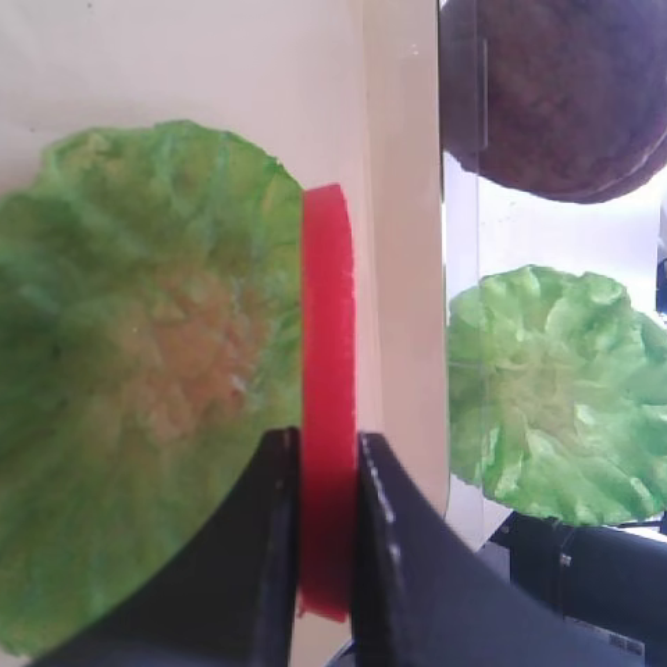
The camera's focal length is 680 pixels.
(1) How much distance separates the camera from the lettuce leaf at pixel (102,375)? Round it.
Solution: The lettuce leaf at pixel (102,375) has a depth from the camera of 6 inches.
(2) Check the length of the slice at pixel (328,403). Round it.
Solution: Taking its longest dimension, the slice at pixel (328,403) measures about 3 inches.
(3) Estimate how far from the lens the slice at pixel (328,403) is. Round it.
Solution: The slice at pixel (328,403) is at a depth of 4 inches.
